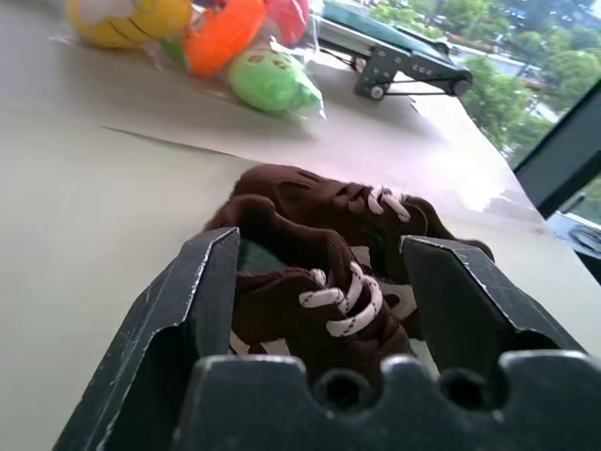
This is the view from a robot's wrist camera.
1. From where this photo was taken, how far away is point (372, 204)?
Around 0.177 m.
2. In three-dimensional space, how far apart are point (282, 82) and point (299, 83)?
Approximately 0.018 m.
3. Distance of point (436, 261) from the lens?
Close to 0.085 m.
4. What's the camera's distance to point (575, 260)?
Point (575, 260) sits about 0.358 m away.
5. please estimate depth for point (276, 332)
Maybe 0.132 m.
6. How much farther from the viewer is point (299, 83) than point (373, 316)?
Point (299, 83) is farther by 0.180 m.
